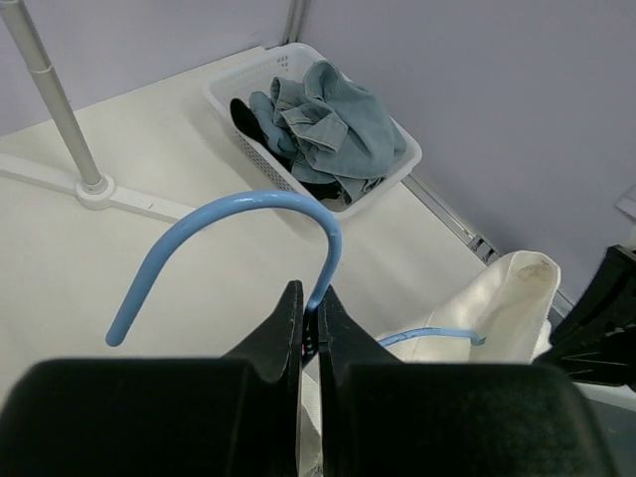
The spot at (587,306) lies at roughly 12.4 inches from the camera.
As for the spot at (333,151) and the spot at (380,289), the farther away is the spot at (380,289).
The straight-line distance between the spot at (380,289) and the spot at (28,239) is 21.8 inches.
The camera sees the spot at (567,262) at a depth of 29.4 inches.
